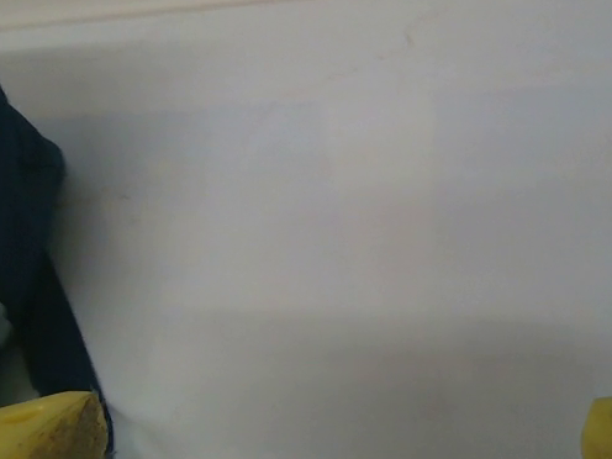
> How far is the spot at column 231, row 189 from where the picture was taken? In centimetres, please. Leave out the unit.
27.3
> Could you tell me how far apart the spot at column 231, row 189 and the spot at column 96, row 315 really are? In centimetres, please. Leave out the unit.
9.4
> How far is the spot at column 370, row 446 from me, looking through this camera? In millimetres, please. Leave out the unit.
170
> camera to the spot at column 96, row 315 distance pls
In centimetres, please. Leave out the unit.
23.2
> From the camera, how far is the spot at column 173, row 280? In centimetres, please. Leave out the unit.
23.7
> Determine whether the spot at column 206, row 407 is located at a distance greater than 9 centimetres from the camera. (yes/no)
Yes.
